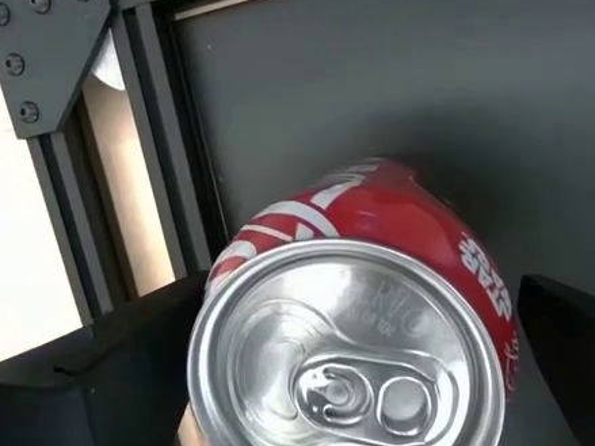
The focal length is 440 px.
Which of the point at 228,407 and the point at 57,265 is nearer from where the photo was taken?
the point at 228,407

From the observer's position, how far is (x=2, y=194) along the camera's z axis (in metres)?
0.208

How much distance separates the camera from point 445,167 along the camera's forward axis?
0.178 metres

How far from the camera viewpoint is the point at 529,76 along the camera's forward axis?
0.163m

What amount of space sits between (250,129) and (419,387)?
0.488 feet

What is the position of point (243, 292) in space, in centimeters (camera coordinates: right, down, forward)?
(-0.9, 1.1, 7.2)

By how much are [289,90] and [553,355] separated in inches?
5.57

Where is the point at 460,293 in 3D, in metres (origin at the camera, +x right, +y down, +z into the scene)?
(0.025, 0.011, 0.065)

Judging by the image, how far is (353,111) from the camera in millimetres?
182

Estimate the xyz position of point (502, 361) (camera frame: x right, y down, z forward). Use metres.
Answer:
(0.032, 0.022, 0.066)

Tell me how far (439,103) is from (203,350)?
141mm

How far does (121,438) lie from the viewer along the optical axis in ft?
0.230

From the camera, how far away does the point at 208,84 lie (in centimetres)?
19.4

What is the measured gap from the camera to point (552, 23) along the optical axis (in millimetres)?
158

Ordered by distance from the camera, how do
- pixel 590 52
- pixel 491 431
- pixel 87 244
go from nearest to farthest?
pixel 491 431 → pixel 590 52 → pixel 87 244

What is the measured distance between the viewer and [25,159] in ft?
0.661

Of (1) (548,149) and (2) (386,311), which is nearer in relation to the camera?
(2) (386,311)

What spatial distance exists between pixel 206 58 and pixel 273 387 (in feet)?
0.517

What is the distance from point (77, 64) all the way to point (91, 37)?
0.040 feet

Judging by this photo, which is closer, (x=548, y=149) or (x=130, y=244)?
(x=548, y=149)

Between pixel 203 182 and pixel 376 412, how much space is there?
5.80 inches

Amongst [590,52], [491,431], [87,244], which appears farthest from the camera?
[87,244]

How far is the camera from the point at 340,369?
69mm
